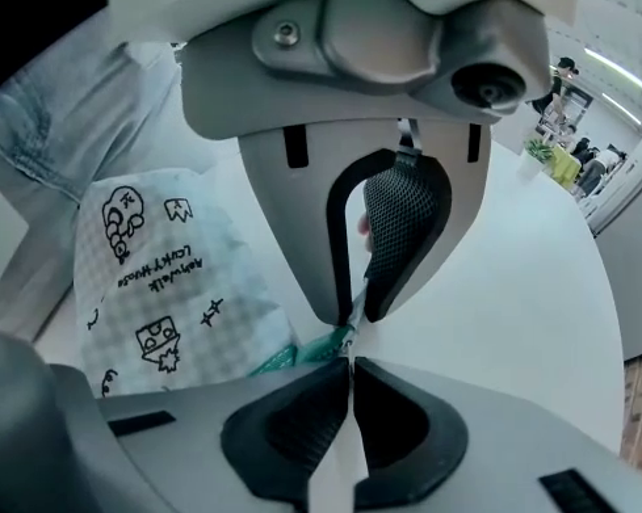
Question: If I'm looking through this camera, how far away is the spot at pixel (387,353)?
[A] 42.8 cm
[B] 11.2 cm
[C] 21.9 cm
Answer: B

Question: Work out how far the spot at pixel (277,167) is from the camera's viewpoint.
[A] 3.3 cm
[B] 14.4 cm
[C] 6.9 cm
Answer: C

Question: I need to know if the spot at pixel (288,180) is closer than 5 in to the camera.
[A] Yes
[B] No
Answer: A

